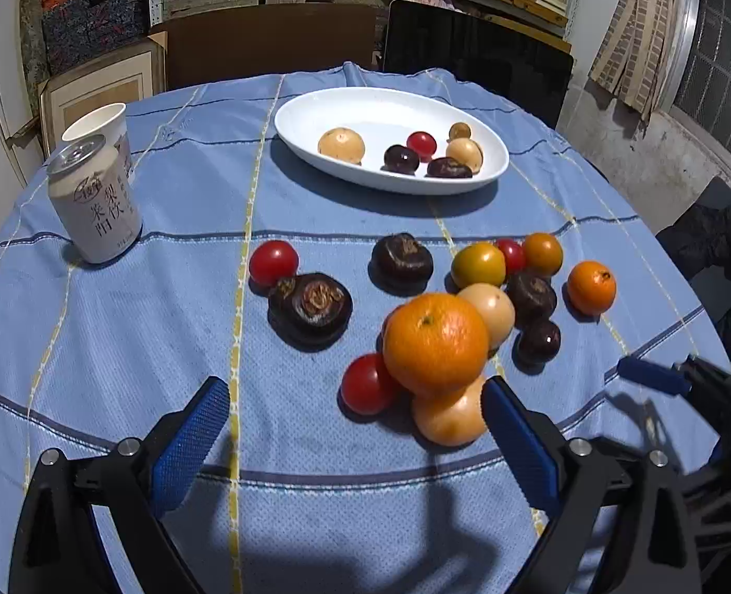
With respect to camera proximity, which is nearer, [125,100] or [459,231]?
[459,231]

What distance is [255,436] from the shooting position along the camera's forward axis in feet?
0.479

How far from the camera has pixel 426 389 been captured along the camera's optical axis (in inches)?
5.00

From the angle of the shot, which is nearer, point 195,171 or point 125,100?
point 195,171

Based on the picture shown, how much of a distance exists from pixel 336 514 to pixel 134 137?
488 mm

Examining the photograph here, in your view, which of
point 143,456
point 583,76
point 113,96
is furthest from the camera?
point 583,76

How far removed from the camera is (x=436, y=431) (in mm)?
142

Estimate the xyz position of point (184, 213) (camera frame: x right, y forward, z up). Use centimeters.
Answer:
(-15.2, 23.4, 7.0)

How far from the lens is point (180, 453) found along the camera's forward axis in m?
0.071

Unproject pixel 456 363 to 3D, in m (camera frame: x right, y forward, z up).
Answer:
(0.036, 0.120, -0.026)

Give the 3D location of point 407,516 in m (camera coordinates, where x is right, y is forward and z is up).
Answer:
(0.021, 0.130, -0.108)

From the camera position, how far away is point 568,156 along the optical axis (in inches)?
16.01

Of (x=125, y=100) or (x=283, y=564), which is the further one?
(x=125, y=100)

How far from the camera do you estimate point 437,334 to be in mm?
123

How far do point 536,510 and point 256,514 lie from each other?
150 millimetres

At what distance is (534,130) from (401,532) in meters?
0.567

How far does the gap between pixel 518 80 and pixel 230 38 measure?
5.069 feet

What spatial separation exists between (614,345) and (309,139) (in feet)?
1.175

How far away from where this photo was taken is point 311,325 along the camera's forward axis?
6.62 inches

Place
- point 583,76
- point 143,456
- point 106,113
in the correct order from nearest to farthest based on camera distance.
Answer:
point 143,456 → point 106,113 → point 583,76

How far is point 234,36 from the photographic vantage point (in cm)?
83.8

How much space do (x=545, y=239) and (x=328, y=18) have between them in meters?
1.249

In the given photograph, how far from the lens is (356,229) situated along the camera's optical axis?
24.5 cm
